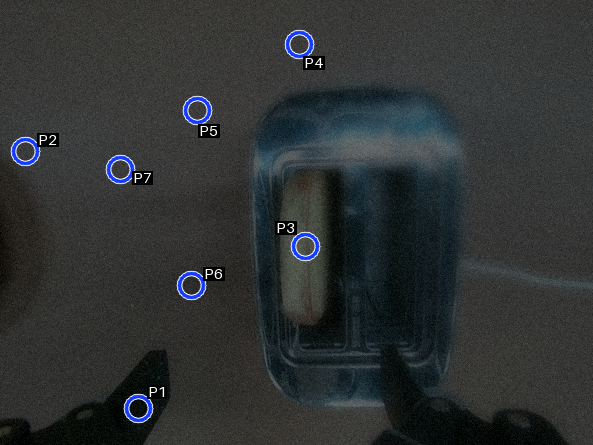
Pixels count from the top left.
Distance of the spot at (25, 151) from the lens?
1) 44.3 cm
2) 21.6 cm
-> 1
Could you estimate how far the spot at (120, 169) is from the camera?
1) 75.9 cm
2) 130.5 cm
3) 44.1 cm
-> 3
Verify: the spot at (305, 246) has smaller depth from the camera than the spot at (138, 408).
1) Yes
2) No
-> 2
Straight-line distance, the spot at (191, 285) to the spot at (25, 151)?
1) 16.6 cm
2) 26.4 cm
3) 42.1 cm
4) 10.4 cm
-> 2
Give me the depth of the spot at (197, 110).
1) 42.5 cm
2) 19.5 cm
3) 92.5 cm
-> 1
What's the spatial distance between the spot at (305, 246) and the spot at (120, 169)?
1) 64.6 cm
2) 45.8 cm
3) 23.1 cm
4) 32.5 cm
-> 4
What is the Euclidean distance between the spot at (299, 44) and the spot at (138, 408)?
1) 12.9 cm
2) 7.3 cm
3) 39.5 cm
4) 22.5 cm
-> 3
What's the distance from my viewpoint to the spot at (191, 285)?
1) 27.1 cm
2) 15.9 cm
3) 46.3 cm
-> 3
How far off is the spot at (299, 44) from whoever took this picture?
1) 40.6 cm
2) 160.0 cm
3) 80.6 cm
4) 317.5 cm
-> 1
